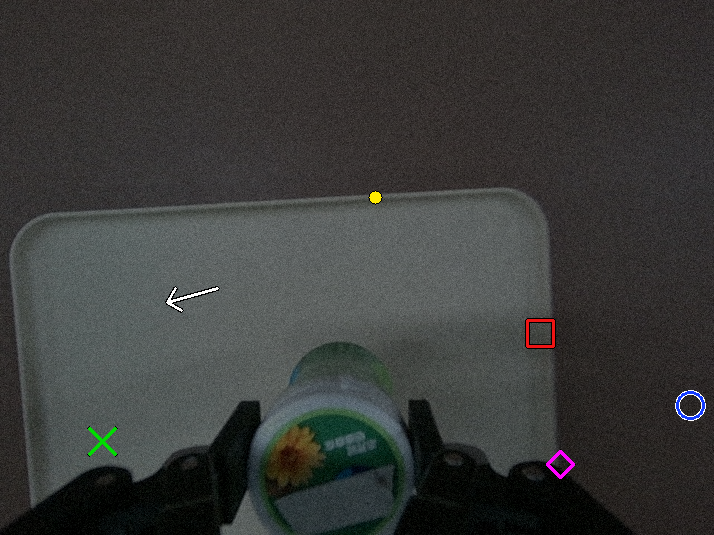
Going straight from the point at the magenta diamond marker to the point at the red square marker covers 10 centimetres.
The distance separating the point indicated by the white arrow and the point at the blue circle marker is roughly 41 centimetres.
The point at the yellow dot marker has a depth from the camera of 31 centimetres.
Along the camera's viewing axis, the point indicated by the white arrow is 32 centimetres out.
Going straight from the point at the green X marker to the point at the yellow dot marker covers 27 centimetres.
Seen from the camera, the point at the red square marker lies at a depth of 32 centimetres.
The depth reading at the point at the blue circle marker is 33 centimetres.
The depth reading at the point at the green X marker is 32 centimetres.
